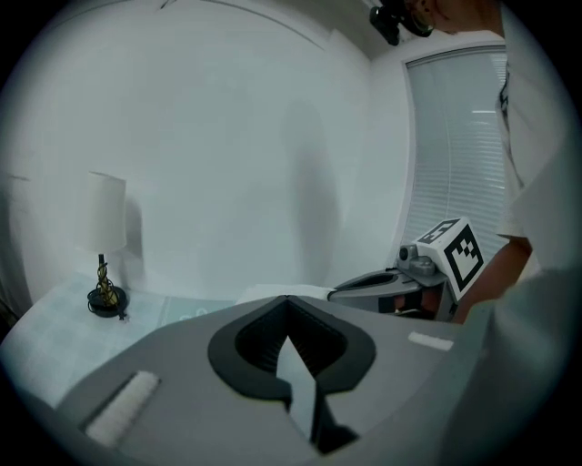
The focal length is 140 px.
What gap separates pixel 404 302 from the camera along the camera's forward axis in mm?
107

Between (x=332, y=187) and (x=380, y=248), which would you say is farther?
(x=332, y=187)

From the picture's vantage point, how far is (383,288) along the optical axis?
131 millimetres

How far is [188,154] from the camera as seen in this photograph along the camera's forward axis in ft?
1.108

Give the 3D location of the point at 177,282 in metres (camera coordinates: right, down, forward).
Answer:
(-0.406, 0.183, 0.396)

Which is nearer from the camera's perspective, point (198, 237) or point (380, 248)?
point (198, 237)

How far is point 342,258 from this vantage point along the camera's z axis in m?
0.702

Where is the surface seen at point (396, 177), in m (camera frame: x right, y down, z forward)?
(0.496, -0.256, 0.521)

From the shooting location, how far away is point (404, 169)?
49.3 centimetres

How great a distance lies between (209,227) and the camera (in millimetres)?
424

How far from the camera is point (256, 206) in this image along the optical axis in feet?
1.600

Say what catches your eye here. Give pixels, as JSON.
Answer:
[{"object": "tissue", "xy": [261, 293]}]

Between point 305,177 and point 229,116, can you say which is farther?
point 305,177

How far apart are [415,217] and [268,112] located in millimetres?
718

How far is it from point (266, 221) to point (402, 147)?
2.411 ft

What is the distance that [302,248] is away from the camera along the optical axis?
2.068 feet

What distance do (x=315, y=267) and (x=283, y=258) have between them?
0.673 feet

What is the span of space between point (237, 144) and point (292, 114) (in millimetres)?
267
